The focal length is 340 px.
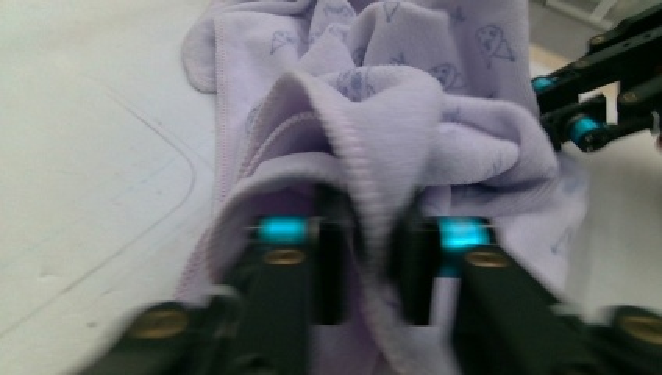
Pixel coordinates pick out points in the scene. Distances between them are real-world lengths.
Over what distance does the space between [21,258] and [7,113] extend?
92 mm

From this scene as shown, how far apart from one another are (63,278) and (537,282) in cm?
15.9

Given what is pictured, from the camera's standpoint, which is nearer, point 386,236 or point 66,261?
point 386,236

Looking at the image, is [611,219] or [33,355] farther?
[611,219]

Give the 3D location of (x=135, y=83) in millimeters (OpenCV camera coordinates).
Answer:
(-122, -65, 210)

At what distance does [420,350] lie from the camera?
0.299ft

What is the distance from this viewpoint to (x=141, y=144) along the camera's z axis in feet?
0.590

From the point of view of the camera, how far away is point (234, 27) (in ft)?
0.756

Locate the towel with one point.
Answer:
(391, 100)

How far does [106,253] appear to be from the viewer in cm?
13.9

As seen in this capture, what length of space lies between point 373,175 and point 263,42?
178mm

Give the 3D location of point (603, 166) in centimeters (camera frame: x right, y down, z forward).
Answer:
(20.8, -1.6, 25.7)

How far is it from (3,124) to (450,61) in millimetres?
241

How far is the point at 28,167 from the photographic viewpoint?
157 mm

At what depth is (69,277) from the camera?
0.131 metres

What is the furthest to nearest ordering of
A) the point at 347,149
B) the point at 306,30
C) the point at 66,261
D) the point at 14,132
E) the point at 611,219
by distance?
the point at 306,30, the point at 611,219, the point at 14,132, the point at 66,261, the point at 347,149

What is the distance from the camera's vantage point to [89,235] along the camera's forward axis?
14.3 cm

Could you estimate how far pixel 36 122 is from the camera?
6.90 inches
